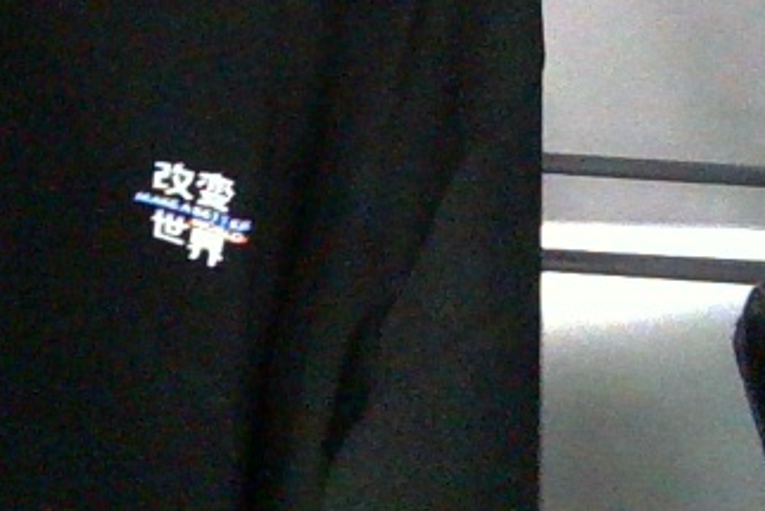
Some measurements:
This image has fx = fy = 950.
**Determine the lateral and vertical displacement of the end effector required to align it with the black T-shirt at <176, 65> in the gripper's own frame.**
3.5 centimeters to the left, 6.1 centimeters down

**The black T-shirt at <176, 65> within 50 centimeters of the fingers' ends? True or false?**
True

